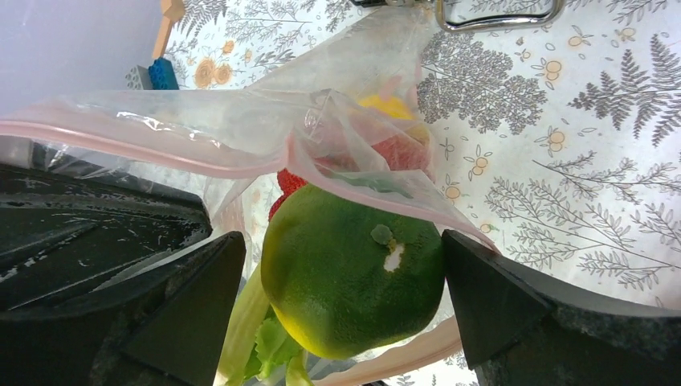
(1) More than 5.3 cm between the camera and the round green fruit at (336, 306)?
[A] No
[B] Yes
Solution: B
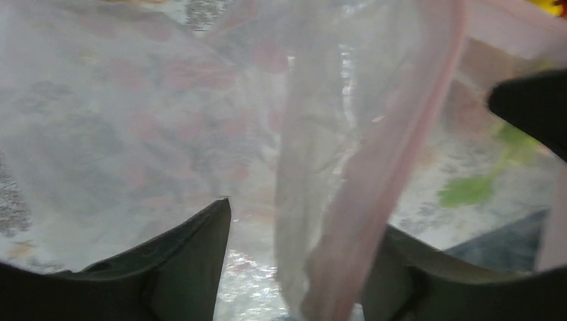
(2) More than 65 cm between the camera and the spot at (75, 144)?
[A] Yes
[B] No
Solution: B
